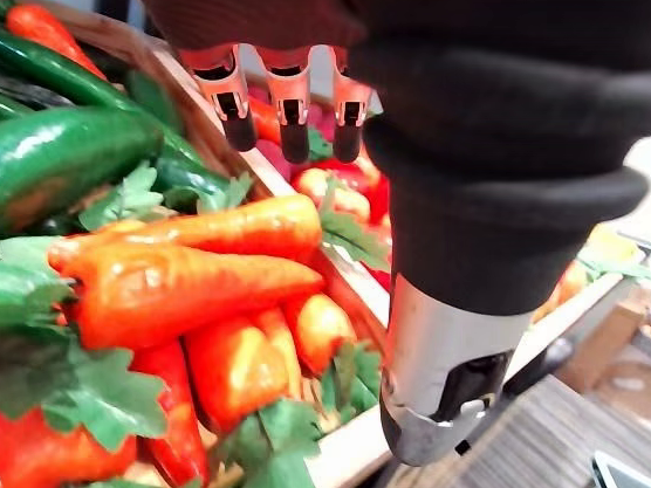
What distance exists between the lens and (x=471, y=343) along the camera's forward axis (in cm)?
7.9

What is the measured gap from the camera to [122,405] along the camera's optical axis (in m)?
0.12

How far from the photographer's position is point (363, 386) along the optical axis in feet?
0.65

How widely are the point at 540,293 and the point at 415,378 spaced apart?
36mm

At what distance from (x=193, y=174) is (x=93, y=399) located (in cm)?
18.6

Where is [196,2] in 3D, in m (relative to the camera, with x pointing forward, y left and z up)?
(0.071, 0.026, 0.048)

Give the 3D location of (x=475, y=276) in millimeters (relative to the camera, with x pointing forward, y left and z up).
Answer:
(69, -30, -6)

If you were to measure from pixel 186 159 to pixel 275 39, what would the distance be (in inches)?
8.95

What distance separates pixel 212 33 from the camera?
81mm

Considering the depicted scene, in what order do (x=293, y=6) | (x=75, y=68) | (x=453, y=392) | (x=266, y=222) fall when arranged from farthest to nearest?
1. (x=75, y=68)
2. (x=266, y=222)
3. (x=453, y=392)
4. (x=293, y=6)

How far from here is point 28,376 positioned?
0.11 meters

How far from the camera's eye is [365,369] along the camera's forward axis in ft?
0.67

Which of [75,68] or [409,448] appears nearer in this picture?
[409,448]

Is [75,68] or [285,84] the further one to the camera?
[75,68]

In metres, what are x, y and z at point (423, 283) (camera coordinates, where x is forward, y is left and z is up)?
(0.076, -0.021, -0.009)

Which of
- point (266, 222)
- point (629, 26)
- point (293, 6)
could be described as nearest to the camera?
point (629, 26)

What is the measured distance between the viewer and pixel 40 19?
31.4cm

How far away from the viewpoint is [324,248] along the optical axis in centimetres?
25.5

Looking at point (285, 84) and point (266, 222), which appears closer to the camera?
point (285, 84)

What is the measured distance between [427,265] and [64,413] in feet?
0.39

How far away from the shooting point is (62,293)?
0.12 metres

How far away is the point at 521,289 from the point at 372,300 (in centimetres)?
16.8

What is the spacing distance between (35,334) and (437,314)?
127 millimetres
